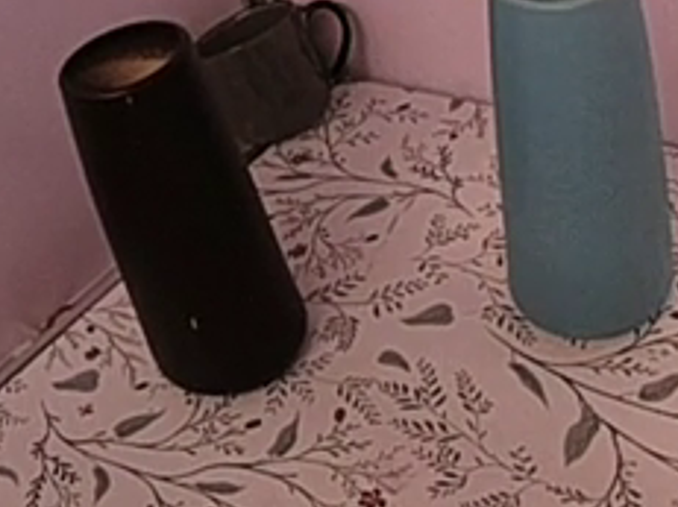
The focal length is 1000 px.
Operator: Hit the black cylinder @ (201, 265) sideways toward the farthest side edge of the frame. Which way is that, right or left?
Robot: right
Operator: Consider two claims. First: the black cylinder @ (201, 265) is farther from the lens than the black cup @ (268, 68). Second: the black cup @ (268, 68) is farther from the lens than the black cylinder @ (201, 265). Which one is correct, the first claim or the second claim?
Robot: the second claim
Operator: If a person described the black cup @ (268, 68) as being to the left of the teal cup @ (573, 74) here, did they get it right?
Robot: yes
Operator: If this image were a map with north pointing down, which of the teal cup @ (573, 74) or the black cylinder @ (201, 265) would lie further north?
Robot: the black cylinder
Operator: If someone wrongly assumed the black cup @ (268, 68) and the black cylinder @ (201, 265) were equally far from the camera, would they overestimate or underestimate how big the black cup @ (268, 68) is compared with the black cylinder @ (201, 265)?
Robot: underestimate
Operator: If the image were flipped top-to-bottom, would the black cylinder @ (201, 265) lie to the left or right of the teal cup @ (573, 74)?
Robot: left
